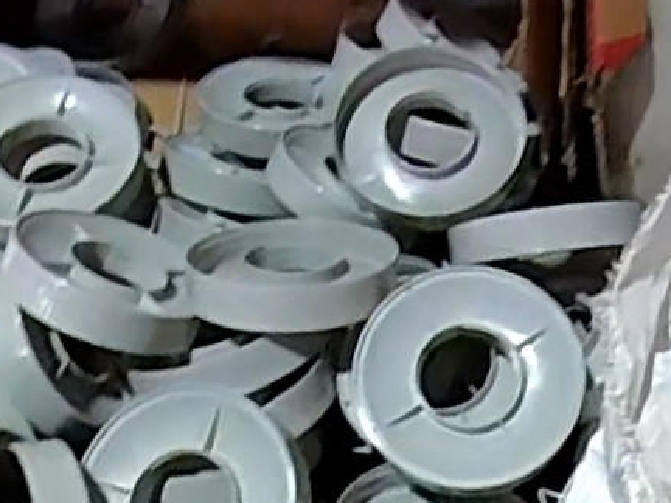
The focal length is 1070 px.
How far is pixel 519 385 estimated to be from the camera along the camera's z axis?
743 millimetres

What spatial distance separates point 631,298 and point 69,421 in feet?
1.345

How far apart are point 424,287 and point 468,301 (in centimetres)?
3.3

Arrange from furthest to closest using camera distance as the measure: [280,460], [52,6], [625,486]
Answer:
[52,6] > [280,460] > [625,486]

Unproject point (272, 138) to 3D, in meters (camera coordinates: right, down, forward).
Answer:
(-0.060, -0.109, 1.055)

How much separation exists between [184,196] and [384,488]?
1.156 feet

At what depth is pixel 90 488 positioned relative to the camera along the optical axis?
73.2cm

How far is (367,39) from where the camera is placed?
1088 millimetres

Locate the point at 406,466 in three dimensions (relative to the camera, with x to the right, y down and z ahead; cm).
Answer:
(4.9, 14.9, 73.8)

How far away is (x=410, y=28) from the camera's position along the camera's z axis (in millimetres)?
1000

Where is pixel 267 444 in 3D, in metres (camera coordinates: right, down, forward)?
(-0.044, 0.127, 0.710)

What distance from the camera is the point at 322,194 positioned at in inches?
36.39

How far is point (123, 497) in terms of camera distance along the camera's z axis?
2.420ft

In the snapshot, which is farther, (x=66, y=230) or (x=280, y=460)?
(x=66, y=230)

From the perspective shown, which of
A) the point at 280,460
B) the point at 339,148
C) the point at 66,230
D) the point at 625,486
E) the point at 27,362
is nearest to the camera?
the point at 625,486

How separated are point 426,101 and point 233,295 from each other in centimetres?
28.5

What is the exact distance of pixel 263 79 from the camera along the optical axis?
1141 mm

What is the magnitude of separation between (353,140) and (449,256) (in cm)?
13.5

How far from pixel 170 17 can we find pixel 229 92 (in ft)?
0.512

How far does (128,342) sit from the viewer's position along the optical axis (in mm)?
779

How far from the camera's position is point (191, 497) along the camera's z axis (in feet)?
2.482

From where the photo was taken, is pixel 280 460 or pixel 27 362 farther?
pixel 27 362
